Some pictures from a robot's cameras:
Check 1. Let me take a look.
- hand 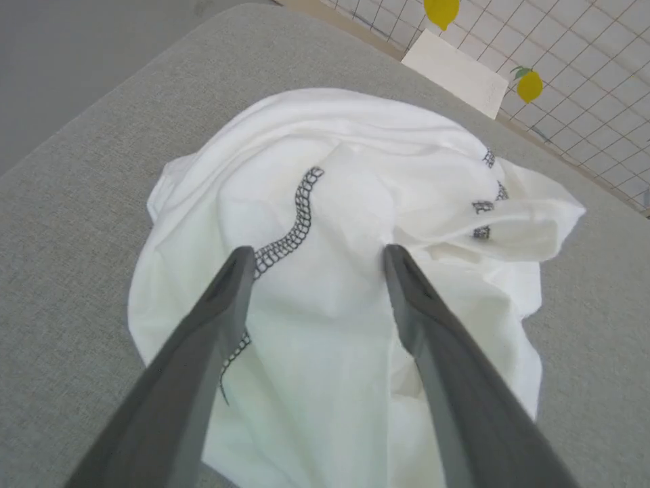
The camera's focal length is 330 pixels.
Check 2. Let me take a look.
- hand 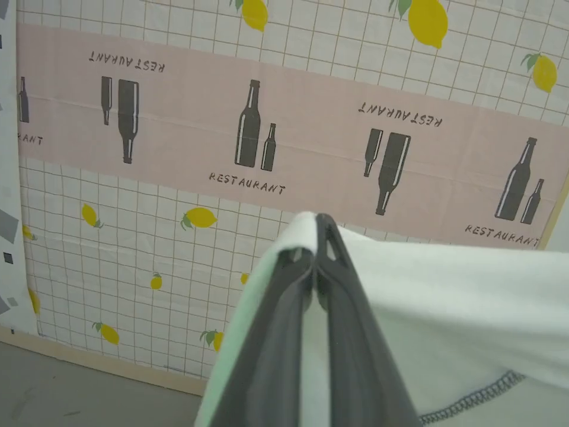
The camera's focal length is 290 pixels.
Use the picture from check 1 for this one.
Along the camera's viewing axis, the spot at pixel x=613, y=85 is 62.4 centimeters out.
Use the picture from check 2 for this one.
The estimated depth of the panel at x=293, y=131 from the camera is 62.2 centimeters.
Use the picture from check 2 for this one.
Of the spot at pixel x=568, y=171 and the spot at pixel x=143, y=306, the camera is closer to the spot at pixel x=568, y=171.
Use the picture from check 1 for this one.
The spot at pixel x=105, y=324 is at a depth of 17.1 centimeters.
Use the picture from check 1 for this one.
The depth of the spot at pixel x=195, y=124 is 24.0 centimeters.
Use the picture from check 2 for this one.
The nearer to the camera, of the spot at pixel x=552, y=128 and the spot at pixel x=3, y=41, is the spot at pixel x=552, y=128.
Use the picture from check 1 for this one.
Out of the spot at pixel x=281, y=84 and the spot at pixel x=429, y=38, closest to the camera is the spot at pixel x=281, y=84.
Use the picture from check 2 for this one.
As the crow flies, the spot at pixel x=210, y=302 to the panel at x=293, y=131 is 48.2 centimeters.
